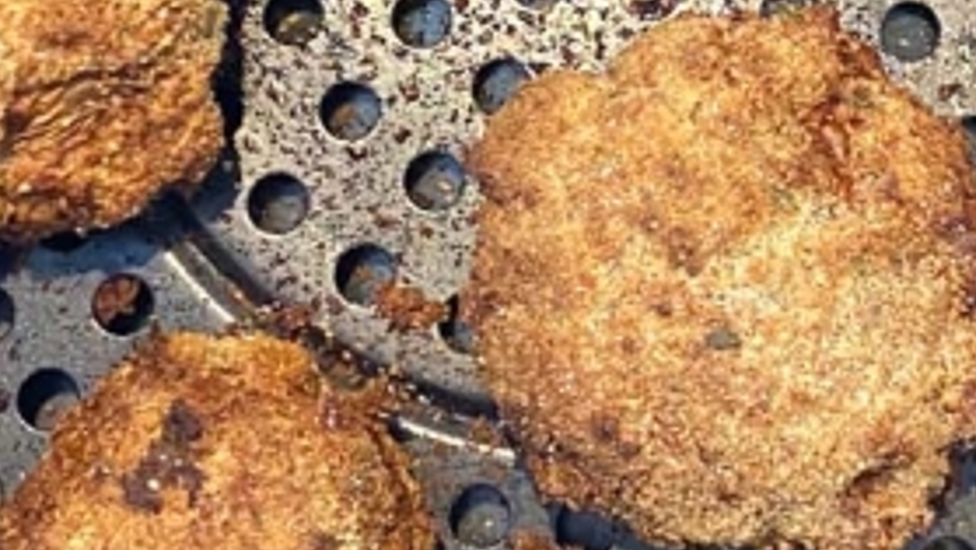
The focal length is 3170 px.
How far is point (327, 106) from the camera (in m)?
0.285
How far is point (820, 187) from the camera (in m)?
0.259
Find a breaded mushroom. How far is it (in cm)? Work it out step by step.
Position in the image: (743, 292)
Edge pixels: (498, 117), (967, 443)
Span in pixels = sqrt((967 - 498)**2 + (443 - 117)**2) = 571 px
Actual span ~ 4.7 cm
Depth = focal length * actual span / span in pixels = 3170 * 4.7 / 571 = 26.1 cm
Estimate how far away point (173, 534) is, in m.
0.258
